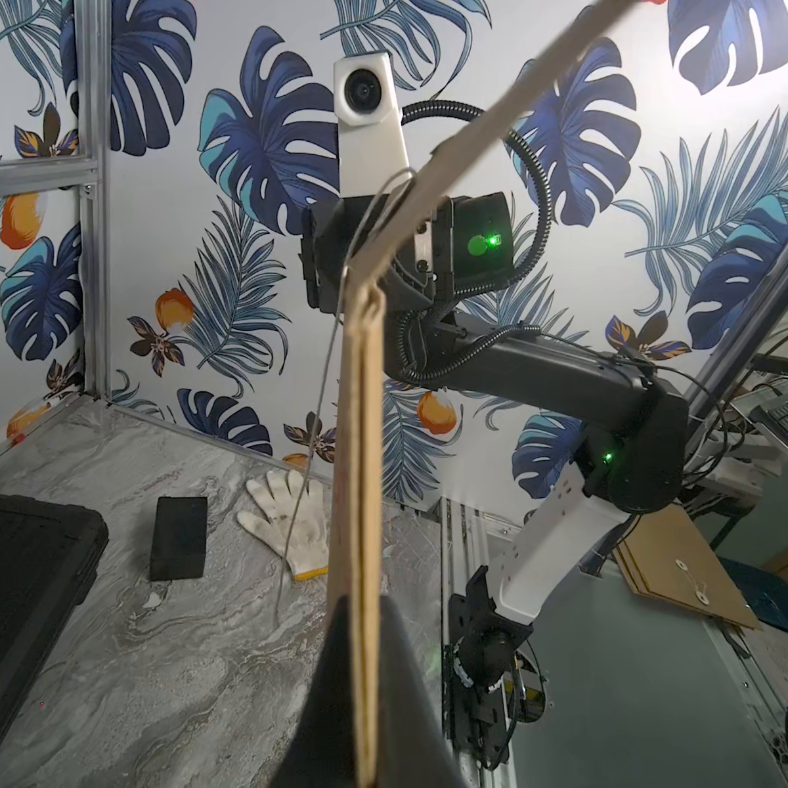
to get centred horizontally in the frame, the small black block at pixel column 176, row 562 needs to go right.
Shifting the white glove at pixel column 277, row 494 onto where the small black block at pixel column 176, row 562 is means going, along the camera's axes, 95 mm left, 38 mm down and 186 mm back.
